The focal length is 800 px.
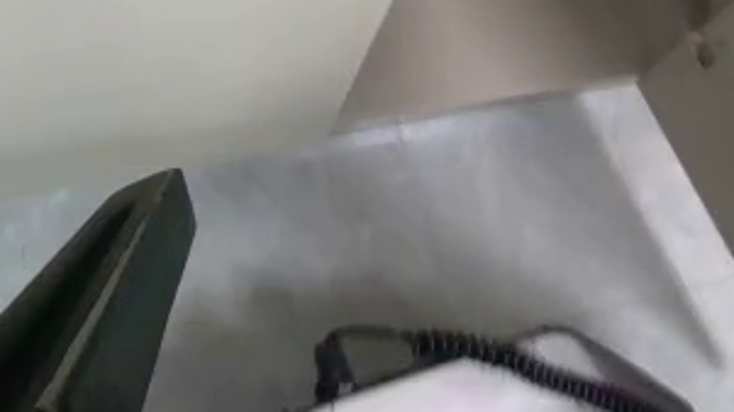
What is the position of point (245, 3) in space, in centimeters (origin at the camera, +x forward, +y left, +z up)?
(48.5, 7.1, 12.0)

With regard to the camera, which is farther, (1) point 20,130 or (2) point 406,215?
(2) point 406,215

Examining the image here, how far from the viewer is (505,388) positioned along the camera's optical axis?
604 mm

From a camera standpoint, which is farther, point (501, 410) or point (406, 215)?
point (406, 215)

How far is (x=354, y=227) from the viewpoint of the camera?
88.6cm

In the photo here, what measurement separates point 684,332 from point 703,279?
0.263 feet

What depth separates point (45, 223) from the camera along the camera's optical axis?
2.614 feet

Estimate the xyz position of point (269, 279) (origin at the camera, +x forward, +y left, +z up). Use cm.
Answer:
(84.1, 9.9, -7.7)

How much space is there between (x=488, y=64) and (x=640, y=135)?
0.29 metres

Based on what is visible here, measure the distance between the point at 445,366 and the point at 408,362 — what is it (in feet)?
0.12

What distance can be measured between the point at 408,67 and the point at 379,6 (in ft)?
0.98

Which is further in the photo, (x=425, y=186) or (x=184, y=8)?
(x=425, y=186)

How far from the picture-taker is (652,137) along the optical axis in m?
1.03

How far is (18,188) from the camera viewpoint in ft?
2.25

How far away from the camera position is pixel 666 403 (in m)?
0.65

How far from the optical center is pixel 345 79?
64.1 centimetres

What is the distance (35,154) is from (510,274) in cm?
52.4

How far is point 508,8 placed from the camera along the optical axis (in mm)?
878

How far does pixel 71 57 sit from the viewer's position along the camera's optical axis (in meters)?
0.49

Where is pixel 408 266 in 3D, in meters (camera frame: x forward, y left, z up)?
(0.887, -0.048, -0.068)

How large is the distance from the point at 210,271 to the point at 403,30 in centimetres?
31.8
